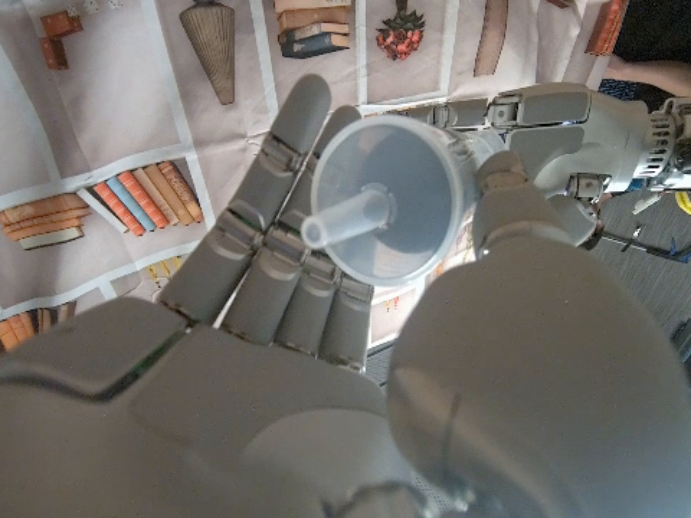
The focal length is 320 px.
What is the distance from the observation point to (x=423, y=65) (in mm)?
638

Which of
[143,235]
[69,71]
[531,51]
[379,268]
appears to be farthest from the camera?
[531,51]

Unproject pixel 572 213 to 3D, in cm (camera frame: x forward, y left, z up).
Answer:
(26.0, -17.7, 3.2)

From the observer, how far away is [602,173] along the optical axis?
0.259 m

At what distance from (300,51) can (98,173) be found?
36.3cm

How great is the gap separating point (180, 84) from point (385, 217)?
0.516m

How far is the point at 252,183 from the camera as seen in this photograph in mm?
108

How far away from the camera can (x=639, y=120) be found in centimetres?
24.1

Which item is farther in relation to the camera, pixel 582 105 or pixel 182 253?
pixel 182 253

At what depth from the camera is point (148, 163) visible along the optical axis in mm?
505

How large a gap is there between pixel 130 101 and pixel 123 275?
27.1 centimetres

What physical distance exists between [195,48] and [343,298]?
0.514 metres

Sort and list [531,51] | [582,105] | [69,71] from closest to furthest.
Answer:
[582,105]
[69,71]
[531,51]

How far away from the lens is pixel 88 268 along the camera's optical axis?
0.520 metres

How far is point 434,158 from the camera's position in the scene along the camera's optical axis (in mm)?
102

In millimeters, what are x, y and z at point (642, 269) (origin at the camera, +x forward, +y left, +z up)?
(1627, -1443, -52)

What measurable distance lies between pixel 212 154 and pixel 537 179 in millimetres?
480

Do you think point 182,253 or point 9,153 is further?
point 182,253

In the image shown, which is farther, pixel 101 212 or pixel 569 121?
pixel 101 212

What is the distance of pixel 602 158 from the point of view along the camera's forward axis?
255 millimetres

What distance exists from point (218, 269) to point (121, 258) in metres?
0.568

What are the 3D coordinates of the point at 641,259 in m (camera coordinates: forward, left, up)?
(1.624, -1.432, -0.007)

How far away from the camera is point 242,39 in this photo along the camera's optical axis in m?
0.496
